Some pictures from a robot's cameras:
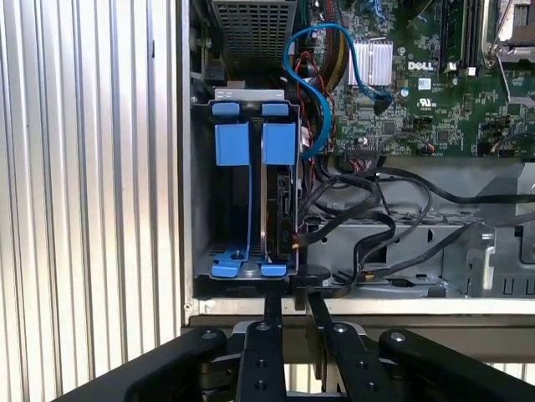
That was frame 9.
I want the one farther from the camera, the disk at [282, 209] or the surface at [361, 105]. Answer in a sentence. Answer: The farther one is the surface at [361, 105].
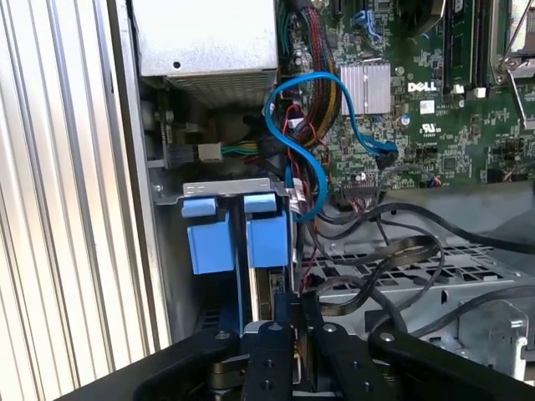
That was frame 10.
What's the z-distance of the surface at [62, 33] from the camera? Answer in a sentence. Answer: The surface at [62, 33] sits about 295 millimetres away.
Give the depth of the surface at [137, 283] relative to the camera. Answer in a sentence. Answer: That's 335 millimetres.
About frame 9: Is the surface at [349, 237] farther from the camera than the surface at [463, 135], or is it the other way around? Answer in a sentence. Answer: The surface at [463, 135] sits farther back.
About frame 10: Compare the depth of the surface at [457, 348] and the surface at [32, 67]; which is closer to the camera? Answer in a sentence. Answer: The surface at [457, 348] is the nearer one.
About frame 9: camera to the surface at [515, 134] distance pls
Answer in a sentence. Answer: That's 349 millimetres.
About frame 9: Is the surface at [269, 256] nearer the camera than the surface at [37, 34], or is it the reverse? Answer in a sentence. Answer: The surface at [269, 256] is closest.
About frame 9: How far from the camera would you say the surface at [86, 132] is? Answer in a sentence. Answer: It's roughly 362 millimetres from the lens.
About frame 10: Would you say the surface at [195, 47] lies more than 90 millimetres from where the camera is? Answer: yes
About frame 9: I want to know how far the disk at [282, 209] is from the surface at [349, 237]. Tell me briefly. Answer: ~85 millimetres
